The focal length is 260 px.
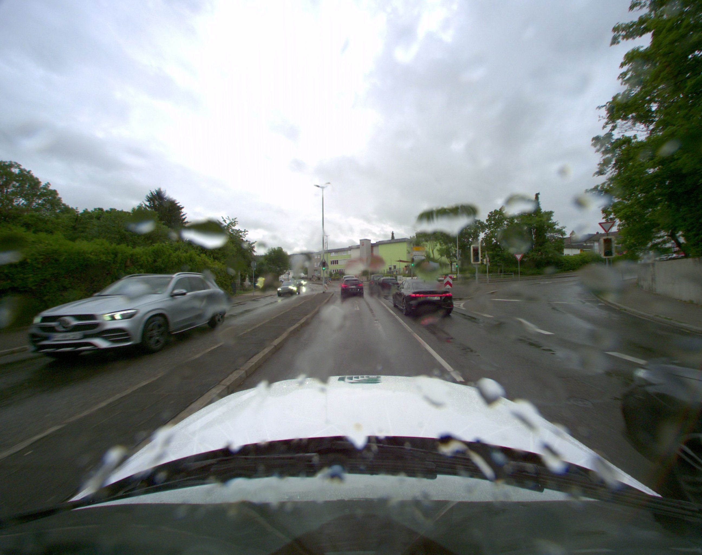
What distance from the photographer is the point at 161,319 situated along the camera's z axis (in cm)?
585

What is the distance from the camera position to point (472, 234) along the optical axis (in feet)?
168

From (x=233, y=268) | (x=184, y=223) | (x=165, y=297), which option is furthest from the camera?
(x=184, y=223)

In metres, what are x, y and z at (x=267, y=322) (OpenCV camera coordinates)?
(-2.75, 1.43, 8.21)

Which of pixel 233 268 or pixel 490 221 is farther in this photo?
pixel 490 221

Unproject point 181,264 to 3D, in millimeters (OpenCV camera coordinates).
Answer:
(-10778, -713, 16194)

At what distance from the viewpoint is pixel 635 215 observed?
17.3 meters

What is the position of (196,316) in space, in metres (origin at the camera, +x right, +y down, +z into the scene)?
(-4.44, 1.13, 7.30)

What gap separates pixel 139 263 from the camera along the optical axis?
41.8ft

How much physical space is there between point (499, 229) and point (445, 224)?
31.6ft

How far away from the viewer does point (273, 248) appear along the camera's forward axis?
186 feet

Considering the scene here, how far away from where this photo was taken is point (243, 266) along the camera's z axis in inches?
1645

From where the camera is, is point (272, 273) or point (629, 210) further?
point (272, 273)

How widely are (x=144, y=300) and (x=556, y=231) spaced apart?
58348 mm

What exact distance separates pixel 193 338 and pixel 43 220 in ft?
74.3

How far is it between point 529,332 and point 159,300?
9.06m

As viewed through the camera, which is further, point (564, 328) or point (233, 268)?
point (233, 268)

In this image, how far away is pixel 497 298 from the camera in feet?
51.3

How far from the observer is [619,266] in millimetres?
53021

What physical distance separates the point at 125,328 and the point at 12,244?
7.04 m

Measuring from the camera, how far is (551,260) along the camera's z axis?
52.7m

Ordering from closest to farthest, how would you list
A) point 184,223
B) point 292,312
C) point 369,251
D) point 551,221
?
point 292,312 → point 551,221 → point 184,223 → point 369,251

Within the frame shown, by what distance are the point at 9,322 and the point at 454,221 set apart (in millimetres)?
53921
